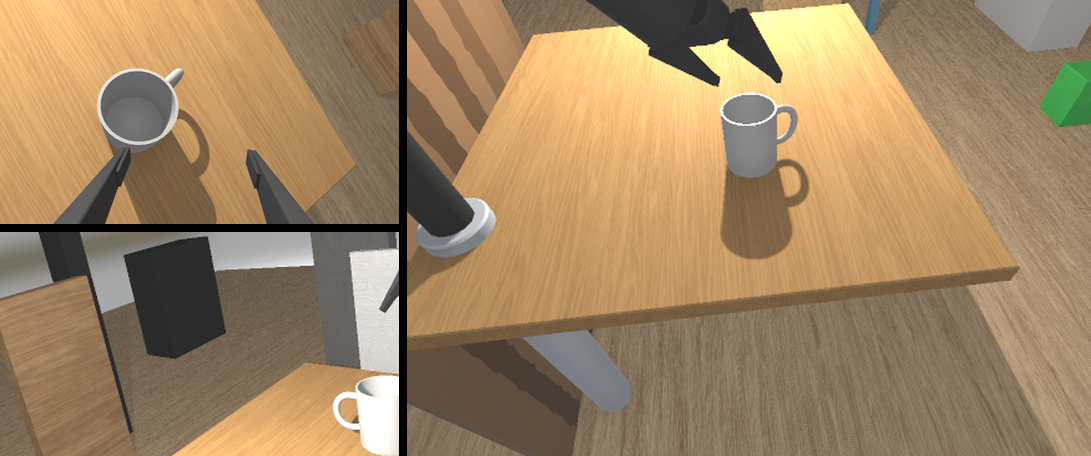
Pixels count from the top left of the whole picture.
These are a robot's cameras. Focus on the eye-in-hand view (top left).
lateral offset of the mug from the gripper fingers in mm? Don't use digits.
Sixty-eight millimetres left.
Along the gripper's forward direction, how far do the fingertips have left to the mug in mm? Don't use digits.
One hundred sixty millimetres.
